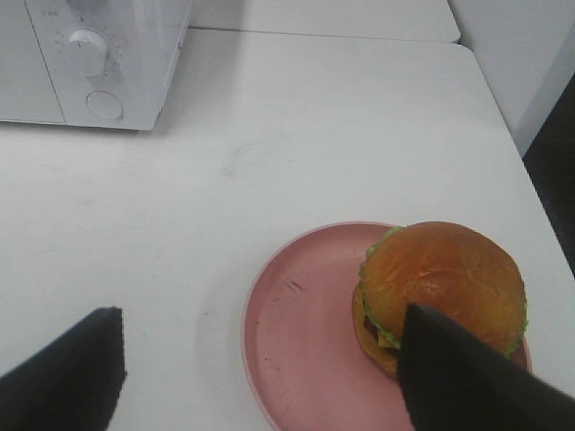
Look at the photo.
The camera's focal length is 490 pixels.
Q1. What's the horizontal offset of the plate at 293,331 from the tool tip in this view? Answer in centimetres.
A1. Close to 2.9 centimetres to the right.

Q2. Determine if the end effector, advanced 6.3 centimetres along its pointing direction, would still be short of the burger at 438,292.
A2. Yes

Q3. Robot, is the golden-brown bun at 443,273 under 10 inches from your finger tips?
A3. Yes

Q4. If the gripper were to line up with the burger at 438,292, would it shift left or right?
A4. That's right.

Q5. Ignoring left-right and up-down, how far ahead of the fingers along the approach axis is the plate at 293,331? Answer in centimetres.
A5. The plate at 293,331: 22.9 centimetres.

